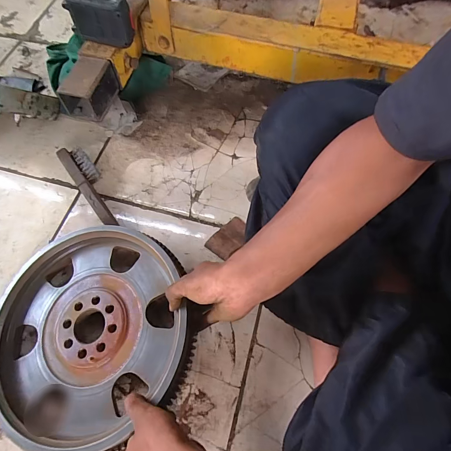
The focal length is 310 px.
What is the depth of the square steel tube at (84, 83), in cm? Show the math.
Edge pixels: (108, 59), (70, 116)
Actual span ~ 13.1 cm
Span in the image = sqrt((108 - 70)**2 + (116 - 59)**2) = 69 px
Distance from the camera = focal length * actual span / span in the image = 310 * 13.1 / 69 = 58.9 cm
